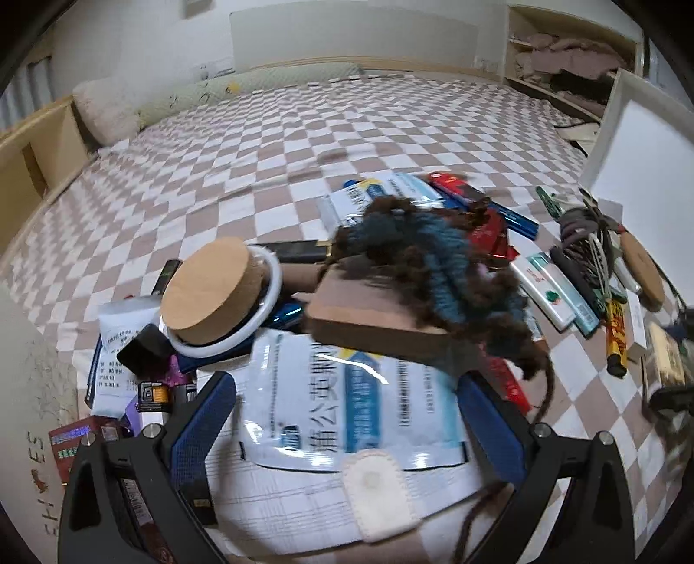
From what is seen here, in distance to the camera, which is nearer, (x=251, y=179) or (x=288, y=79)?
(x=251, y=179)

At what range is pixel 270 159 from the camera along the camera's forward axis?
32.2cm

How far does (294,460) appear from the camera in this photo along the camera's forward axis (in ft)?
0.318

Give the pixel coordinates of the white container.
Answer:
(642, 161)

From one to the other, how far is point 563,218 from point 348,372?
0.830ft

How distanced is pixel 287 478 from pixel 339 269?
0.106m

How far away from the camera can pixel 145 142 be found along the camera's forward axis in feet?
1.643

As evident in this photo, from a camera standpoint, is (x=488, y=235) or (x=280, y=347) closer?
(x=280, y=347)

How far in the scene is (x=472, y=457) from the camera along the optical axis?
9.1 centimetres

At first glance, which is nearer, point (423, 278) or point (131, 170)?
point (423, 278)

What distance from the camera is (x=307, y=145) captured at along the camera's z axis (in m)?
0.340

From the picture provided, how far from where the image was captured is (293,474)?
3.70 inches

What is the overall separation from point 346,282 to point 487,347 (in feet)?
0.234

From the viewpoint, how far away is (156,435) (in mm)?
61

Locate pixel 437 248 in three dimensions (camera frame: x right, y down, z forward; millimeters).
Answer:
(35, -18, 94)

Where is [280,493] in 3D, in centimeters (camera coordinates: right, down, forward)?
(-2.7, 8.3, 8.8)

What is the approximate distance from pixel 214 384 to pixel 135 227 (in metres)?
0.294

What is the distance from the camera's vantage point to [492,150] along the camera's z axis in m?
0.346
